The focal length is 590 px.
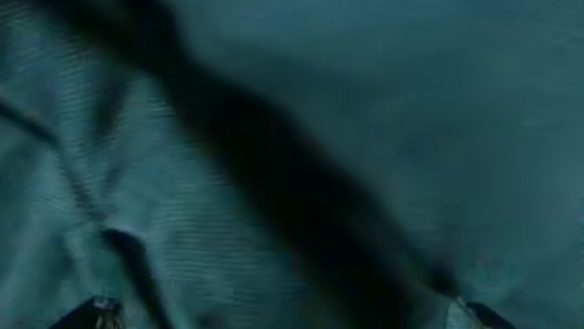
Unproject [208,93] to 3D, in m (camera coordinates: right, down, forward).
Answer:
(-0.016, -0.014, 0.109)

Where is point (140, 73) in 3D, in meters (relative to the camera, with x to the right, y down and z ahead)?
(-0.028, -0.017, 0.106)

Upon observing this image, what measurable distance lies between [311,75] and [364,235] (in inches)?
1.25

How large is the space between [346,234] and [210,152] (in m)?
0.030

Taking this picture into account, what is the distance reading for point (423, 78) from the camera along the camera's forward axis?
0.314 feet

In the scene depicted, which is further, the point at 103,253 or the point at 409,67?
the point at 103,253

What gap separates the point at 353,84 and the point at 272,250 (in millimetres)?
32

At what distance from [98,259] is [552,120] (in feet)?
0.293

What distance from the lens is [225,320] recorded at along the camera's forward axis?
0.337 ft

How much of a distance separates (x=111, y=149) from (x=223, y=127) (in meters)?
0.021

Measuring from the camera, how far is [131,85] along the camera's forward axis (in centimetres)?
10.6

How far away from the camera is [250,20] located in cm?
10.1

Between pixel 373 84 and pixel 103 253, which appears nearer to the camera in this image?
pixel 373 84

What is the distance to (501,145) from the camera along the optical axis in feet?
0.316

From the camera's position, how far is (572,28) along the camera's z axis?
84 mm

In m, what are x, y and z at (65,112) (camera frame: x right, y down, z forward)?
(-0.042, -0.010, 0.108)

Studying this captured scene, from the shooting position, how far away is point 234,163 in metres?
0.105

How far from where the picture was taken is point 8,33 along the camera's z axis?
0.107 meters

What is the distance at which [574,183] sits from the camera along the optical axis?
0.095m
